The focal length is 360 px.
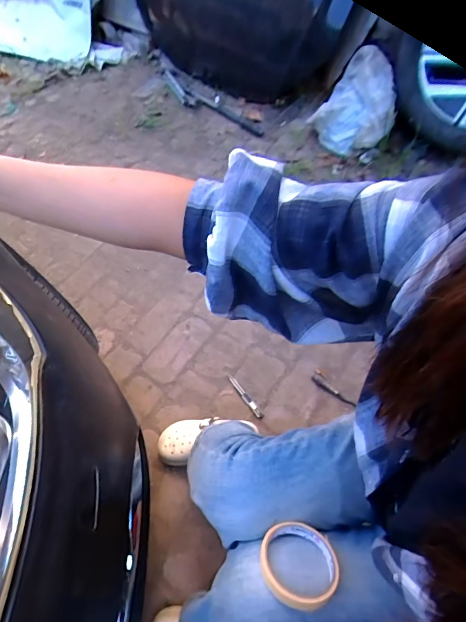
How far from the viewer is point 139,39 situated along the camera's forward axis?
7.112 ft

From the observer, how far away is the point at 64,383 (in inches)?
17.16

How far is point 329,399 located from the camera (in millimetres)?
969

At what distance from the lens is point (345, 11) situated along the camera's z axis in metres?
1.191

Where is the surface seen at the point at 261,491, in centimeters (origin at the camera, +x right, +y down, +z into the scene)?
(3.5, 22.3, 44.1)

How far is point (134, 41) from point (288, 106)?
1278mm

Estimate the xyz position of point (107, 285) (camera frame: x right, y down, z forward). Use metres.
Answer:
(-0.415, -0.083, 1.180)

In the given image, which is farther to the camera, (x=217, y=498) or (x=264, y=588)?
(x=217, y=498)

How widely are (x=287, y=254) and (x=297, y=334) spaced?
0.109 m

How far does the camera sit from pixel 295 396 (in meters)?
0.976

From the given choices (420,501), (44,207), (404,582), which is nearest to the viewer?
(420,501)

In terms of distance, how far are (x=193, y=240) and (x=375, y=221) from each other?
0.565 ft

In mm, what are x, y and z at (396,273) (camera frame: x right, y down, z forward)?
(126, -29, 276)

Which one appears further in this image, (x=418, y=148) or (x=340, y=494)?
(x=418, y=148)

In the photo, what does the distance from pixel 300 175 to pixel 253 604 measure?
4.507ft

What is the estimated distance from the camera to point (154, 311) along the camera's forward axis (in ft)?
3.818

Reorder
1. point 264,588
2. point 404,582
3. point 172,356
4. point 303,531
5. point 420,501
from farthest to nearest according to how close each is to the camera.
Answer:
1. point 172,356
2. point 303,531
3. point 264,588
4. point 404,582
5. point 420,501

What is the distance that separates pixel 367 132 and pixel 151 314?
102.1cm

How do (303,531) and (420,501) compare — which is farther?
(303,531)

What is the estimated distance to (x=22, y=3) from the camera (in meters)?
2.054

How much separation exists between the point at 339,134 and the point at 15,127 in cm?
159.7

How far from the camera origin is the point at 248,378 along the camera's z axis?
3.268 feet

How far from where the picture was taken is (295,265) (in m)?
0.319
